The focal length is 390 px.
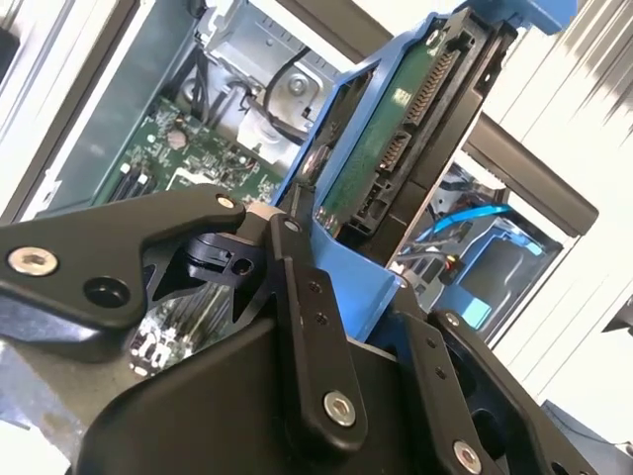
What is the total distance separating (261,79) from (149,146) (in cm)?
16.3

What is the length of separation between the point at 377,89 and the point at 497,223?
0.280 m

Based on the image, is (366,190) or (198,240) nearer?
(198,240)

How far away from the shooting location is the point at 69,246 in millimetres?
72

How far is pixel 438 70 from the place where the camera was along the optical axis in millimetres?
141

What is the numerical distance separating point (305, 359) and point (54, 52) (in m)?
0.330

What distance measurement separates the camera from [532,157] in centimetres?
33.8

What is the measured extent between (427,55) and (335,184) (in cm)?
6.1

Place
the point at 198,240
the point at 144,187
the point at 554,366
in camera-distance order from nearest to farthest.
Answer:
the point at 198,240, the point at 144,187, the point at 554,366

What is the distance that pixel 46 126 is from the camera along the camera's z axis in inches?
11.65

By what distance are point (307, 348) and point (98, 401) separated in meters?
0.036

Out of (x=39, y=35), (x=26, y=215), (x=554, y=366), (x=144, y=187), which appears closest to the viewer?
(x=39, y=35)

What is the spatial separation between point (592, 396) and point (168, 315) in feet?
2.699

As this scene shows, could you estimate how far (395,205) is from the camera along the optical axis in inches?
5.69

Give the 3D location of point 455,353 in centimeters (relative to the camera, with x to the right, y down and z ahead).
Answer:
(4.0, 3.4, 11.2)

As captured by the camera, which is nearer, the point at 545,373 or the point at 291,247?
the point at 291,247

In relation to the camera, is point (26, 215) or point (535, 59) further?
point (535, 59)

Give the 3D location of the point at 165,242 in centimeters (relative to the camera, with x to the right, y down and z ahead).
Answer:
(-3.4, 0.2, 8.9)

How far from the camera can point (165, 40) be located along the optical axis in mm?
360

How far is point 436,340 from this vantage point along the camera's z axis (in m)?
0.100

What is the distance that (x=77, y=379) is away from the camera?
0.062 meters

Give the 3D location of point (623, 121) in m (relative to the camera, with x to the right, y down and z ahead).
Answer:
(0.423, -0.157, 0.531)

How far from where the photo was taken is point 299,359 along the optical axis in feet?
0.235
